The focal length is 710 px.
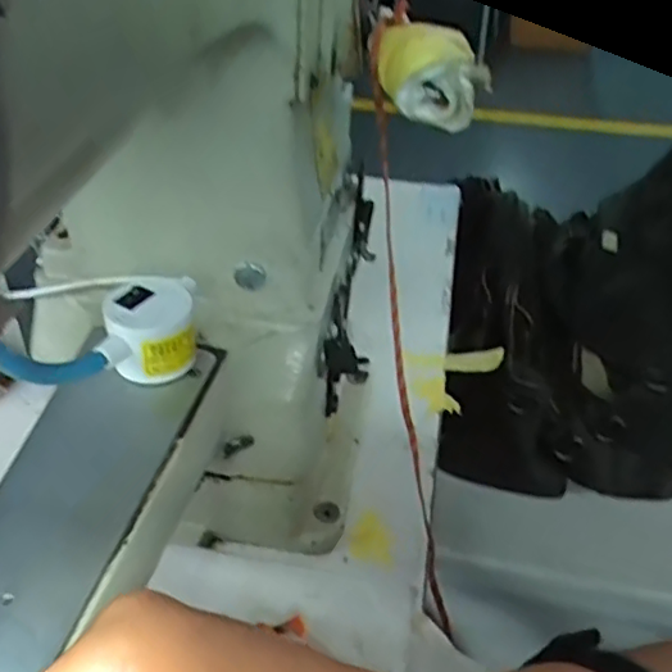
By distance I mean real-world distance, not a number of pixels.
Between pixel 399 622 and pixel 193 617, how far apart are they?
22.0cm

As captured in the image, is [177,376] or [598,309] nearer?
[177,376]

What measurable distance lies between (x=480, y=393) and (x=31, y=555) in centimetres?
40.7

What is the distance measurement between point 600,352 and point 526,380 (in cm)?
9.1

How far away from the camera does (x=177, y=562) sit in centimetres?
39.1

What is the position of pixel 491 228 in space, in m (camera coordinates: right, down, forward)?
(0.139, -0.096, 0.637)

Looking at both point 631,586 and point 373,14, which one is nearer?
point 373,14

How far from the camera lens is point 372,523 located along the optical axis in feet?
1.485

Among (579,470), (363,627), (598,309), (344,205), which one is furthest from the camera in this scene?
(579,470)

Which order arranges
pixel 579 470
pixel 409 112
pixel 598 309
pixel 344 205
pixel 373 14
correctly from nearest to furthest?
pixel 409 112 → pixel 373 14 → pixel 344 205 → pixel 598 309 → pixel 579 470

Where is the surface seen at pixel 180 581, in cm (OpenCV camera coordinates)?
(-8.3, 13.2, 38.2)

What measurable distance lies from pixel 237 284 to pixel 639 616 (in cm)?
54.7

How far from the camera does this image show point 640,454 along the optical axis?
66.3 cm

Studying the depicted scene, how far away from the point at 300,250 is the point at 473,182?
1.542 feet

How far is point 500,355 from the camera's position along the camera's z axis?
548 millimetres

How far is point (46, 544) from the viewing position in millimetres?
244

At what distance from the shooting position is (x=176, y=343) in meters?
0.295

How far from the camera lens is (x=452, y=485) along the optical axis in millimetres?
725

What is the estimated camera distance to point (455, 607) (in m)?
0.696

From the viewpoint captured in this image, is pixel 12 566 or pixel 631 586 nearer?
pixel 12 566

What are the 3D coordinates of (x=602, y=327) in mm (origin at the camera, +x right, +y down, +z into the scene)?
(232, -7, 623)

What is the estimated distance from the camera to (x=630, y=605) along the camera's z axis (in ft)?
2.163

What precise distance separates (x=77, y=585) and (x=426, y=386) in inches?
13.06
